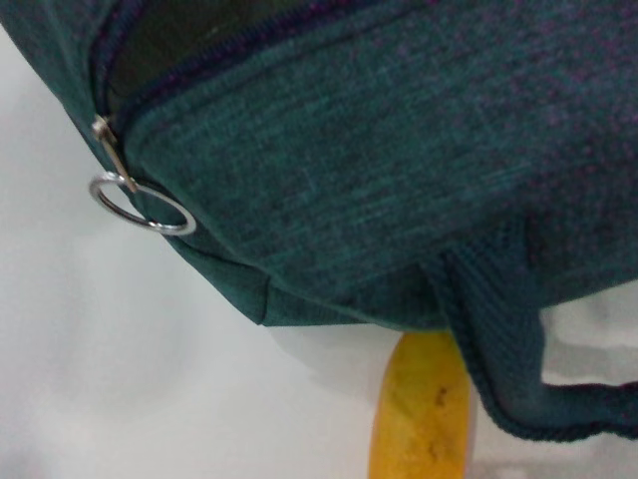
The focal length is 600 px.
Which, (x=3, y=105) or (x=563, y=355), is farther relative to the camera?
(x=3, y=105)

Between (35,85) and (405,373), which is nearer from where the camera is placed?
(405,373)

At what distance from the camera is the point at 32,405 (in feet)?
0.862

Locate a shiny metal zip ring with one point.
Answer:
(142, 204)

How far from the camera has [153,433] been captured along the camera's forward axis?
0.832 feet

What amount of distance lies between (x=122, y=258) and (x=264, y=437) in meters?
0.102

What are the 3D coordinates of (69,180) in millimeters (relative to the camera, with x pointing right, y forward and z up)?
(-121, 286, 29)

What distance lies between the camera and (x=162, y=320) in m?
0.266

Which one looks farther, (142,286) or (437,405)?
(142,286)

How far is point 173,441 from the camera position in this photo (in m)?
0.252

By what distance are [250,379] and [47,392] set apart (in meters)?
0.089

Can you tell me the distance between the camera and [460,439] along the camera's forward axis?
227 millimetres

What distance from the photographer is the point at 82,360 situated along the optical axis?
26.5 centimetres

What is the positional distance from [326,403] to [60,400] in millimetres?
115

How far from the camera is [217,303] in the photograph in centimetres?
26.5

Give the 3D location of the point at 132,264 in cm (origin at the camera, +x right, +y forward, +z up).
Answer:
(-8.7, 27.4, -1.0)

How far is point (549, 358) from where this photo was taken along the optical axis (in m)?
0.248

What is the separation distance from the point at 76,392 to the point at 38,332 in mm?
33
